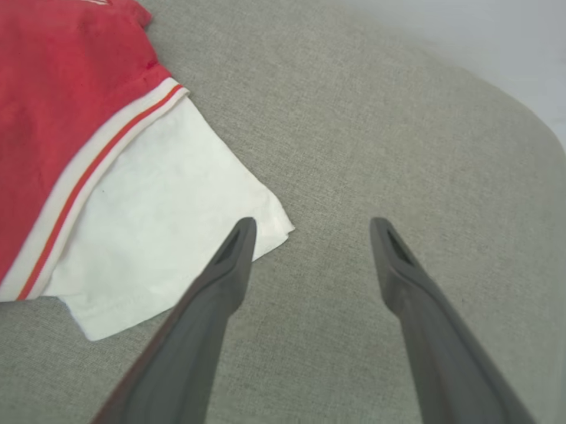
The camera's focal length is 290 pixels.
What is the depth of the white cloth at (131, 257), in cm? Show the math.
Real span ≈ 13.6 cm
Opposite edges: (70, 312), (240, 162)
Apparent span = sqrt((240 - 70)^2 + (312 - 162)^2) = 227 px
Distance = focal length * real span / apparent span = 290 * 13.6 / 227 = 17.4 cm
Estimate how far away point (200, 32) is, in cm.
22.8
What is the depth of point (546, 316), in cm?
25.7
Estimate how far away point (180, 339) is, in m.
0.064
